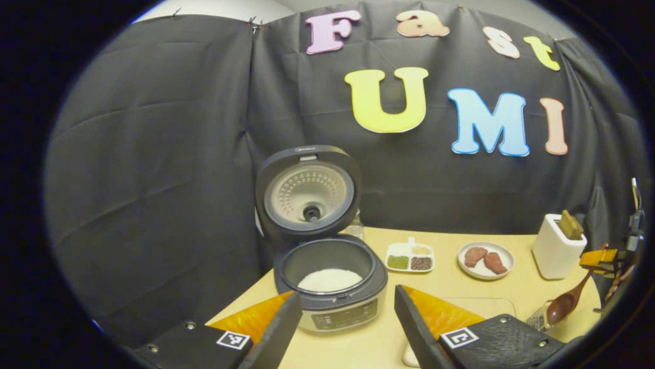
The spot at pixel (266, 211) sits 18.2in from the camera.
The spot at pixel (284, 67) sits 35.1in from the camera.
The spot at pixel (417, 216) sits 31.8in from the camera.
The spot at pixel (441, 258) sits 23.3in from the camera.
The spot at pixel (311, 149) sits 15.8in from the camera.
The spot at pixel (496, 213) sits 26.3in from the camera.
